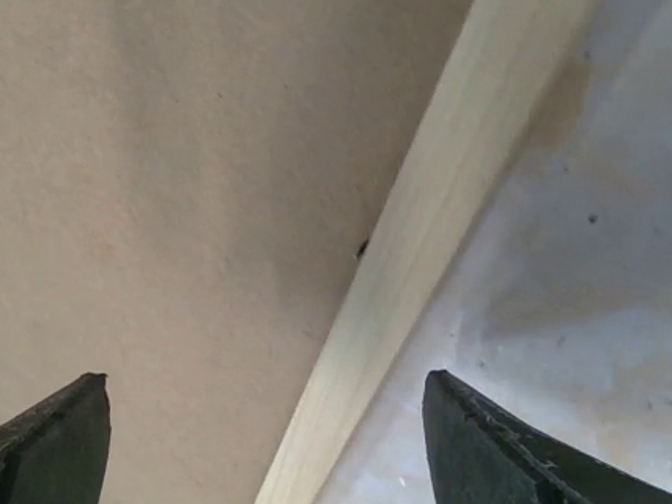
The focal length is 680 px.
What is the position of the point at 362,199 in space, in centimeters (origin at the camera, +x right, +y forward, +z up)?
(0.5, 14.3, 1.1)

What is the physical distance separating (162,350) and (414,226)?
0.337 ft

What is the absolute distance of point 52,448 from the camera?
0.338 feet

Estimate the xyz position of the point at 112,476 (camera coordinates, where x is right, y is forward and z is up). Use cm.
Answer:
(-9.2, 26.9, -9.3)

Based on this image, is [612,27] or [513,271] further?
[513,271]

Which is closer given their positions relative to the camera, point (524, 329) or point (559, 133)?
point (559, 133)

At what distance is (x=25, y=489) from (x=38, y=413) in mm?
21

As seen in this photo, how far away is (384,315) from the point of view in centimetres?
15.5

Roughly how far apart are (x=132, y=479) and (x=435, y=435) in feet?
0.550

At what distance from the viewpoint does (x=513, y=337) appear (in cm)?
14.6

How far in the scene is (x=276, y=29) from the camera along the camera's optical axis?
0.439ft

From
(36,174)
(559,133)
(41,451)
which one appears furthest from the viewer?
(36,174)

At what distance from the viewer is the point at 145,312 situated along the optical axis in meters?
0.200

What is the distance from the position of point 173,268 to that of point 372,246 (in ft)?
0.208

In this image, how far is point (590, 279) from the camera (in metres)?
0.132

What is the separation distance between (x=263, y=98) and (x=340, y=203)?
0.089ft

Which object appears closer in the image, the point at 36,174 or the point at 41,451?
the point at 41,451

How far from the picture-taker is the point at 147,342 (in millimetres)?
208

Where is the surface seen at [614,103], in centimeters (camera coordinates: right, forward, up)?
(4.5, 11.5, 2.4)

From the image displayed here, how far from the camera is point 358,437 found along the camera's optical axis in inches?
7.35

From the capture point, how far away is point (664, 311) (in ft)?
0.424

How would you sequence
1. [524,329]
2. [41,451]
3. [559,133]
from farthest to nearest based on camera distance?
1. [524,329]
2. [559,133]
3. [41,451]

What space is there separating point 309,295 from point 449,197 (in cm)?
4.7
